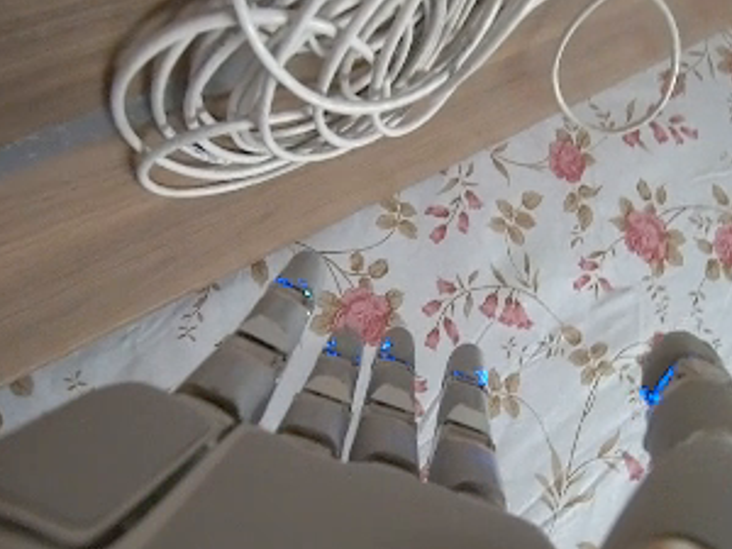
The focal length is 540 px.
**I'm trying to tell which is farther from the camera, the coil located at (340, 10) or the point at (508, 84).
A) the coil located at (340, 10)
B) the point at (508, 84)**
B

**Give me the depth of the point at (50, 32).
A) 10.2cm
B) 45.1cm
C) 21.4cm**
C

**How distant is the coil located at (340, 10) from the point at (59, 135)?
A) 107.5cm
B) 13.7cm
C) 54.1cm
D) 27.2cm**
B

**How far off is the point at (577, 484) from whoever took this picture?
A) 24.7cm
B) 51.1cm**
B

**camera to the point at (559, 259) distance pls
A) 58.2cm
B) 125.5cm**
A

